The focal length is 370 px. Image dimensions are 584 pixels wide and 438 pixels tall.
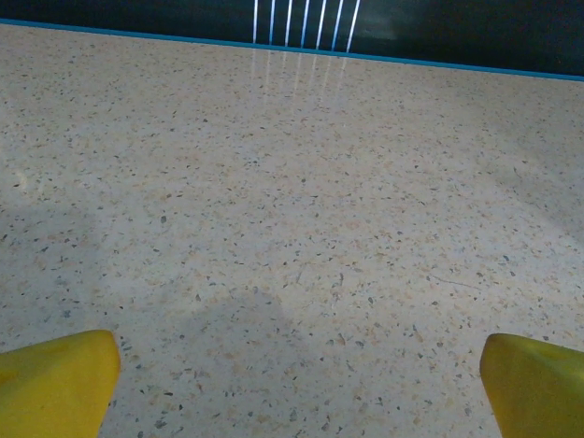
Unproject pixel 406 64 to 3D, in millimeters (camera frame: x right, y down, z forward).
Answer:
(129, -173, 407)

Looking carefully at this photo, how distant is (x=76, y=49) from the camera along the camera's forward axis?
34.7cm

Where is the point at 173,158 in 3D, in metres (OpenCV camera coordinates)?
(-0.083, -0.042, 0.254)

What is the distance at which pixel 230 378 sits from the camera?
15.9 centimetres

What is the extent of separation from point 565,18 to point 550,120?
6.58 inches

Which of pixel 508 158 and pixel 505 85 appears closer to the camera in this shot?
pixel 508 158

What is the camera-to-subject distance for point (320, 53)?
0.414m

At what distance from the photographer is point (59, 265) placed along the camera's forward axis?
18.7cm

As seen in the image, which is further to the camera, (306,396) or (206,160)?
(206,160)

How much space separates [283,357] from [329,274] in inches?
2.12

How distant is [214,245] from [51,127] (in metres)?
0.163

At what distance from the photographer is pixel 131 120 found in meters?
0.279

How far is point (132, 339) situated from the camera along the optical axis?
166 millimetres

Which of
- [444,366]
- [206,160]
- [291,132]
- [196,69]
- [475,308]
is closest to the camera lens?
[444,366]

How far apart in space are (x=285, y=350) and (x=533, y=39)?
1.604 feet

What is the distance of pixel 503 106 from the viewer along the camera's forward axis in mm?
365

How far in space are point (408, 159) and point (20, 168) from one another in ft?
0.891

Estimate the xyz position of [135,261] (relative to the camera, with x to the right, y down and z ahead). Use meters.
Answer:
(-0.084, 0.023, 0.194)

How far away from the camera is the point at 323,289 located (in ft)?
0.643

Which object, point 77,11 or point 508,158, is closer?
point 508,158

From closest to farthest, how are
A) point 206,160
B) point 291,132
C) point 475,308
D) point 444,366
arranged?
point 444,366 → point 475,308 → point 206,160 → point 291,132

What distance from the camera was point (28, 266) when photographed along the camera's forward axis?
18.4 centimetres

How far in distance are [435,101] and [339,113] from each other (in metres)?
0.109
